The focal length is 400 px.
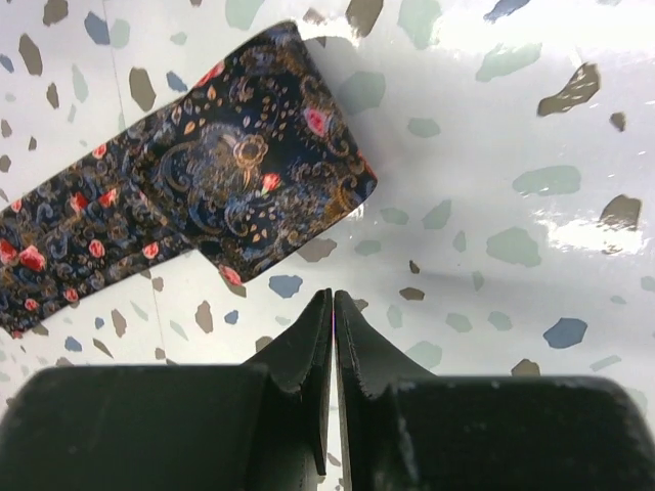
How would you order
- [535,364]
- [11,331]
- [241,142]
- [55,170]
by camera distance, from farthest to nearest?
[11,331] > [55,170] > [535,364] > [241,142]

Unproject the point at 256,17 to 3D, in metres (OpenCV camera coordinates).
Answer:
(-0.031, -0.090, 0.154)

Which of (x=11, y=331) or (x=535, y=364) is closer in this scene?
(x=535, y=364)

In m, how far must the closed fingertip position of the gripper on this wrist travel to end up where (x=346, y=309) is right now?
0.031

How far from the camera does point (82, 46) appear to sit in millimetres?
188

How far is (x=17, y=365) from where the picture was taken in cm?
32.3

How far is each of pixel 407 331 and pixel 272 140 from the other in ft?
0.349

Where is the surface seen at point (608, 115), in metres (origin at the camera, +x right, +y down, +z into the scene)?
(0.086, -0.043, 0.125)

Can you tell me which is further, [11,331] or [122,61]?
[11,331]

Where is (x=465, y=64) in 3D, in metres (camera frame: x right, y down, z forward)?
(0.044, -0.063, 0.135)

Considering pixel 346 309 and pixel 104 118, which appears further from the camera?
pixel 104 118

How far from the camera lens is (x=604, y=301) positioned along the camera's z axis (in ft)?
0.478

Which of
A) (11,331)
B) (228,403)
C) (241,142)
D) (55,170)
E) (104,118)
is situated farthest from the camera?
(11,331)

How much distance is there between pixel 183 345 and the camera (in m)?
0.238

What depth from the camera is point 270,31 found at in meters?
0.116

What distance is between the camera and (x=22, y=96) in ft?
0.702

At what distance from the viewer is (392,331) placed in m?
0.183

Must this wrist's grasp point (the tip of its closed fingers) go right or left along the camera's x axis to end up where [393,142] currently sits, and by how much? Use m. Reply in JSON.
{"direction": "right", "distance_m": 0.023}

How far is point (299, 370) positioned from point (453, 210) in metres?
0.101

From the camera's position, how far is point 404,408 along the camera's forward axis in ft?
0.105

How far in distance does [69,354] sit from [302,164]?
0.885 feet

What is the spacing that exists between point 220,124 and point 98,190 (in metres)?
0.133

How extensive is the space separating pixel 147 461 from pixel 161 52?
7.42 inches

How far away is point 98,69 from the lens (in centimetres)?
19.0

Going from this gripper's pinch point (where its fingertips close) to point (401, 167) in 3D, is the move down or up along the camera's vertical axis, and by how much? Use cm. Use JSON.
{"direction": "up", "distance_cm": 5.0}

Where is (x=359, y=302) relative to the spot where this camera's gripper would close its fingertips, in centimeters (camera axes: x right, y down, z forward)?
(1.2, 0.5, 3.4)

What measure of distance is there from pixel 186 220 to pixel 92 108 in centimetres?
11.4
